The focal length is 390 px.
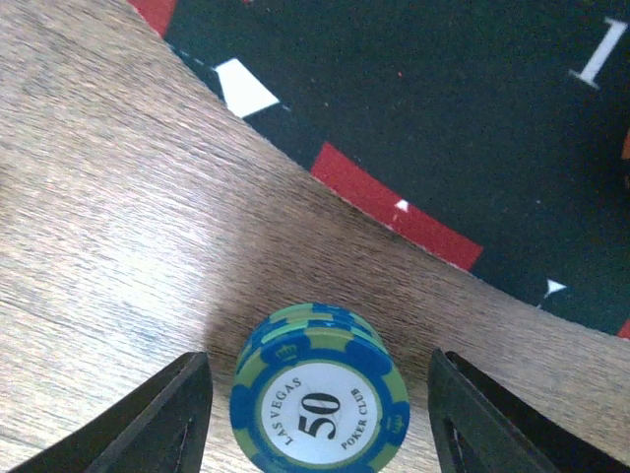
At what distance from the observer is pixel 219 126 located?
0.288 ft

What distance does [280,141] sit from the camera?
0.281 feet

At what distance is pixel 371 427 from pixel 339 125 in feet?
0.22

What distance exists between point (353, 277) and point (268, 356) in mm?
29

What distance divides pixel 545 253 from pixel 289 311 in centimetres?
6.2

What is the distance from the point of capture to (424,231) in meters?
0.09

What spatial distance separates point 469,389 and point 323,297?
0.127 ft

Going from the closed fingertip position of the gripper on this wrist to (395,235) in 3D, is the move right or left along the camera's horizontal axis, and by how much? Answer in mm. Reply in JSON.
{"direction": "right", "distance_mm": 18}

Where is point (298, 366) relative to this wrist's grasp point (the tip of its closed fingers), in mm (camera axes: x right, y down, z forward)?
(-5, -8, -16)

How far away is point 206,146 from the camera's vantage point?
0.09 metres

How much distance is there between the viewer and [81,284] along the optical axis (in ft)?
0.32

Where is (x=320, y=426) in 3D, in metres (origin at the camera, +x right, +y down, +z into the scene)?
(0.002, 0.041, 0.082)

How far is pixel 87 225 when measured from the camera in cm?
9.3

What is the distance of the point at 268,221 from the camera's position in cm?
9.2

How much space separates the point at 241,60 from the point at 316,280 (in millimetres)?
53

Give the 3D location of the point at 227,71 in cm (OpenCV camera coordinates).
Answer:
(-1.8, -3.6, 8.3)

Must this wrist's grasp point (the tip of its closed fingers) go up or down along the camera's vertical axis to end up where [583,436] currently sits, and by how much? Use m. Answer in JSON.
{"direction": "down", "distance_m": 0.019}

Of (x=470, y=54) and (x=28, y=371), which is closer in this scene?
(x=470, y=54)

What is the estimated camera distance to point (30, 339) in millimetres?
100

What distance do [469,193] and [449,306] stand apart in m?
0.03

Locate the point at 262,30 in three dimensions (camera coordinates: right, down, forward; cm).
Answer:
(-1.1, -4.4, 8.1)

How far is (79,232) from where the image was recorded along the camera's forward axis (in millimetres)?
94

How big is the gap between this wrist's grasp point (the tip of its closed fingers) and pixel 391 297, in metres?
0.03
